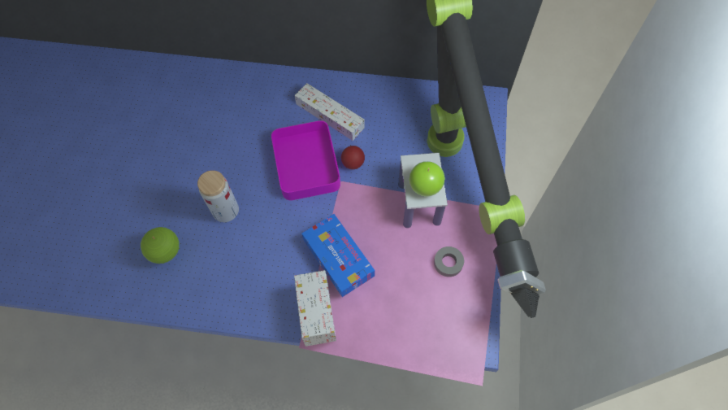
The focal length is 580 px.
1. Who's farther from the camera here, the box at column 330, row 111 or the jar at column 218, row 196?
The box
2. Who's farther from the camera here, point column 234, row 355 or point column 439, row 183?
Point column 234, row 355
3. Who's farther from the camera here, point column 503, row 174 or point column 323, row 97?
Point column 323, row 97
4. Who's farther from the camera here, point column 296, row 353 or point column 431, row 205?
Point column 296, row 353
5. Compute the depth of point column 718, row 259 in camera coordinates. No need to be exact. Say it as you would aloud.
Eighty-seven centimetres
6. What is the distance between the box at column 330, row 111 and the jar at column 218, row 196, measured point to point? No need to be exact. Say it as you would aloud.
Thirty-seven centimetres
